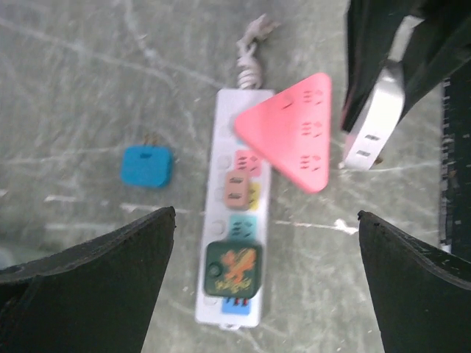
[request] To separate the dark green cube at x=232, y=272 from the blue plug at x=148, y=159 by inserting the gripper between them, on which side of the dark green cube at x=232, y=272 does it enter in the image, right or left?
[reply] left
[request] Should a hand pushing the blue plug toward the gripper rest on its right side, camera's view?
[reply] no
[request] If the gripper moved sideways into the dark green cube at x=232, y=272, which side of the gripper, left or right, would trail behind the contact, as the camera sees it?
[reply] right
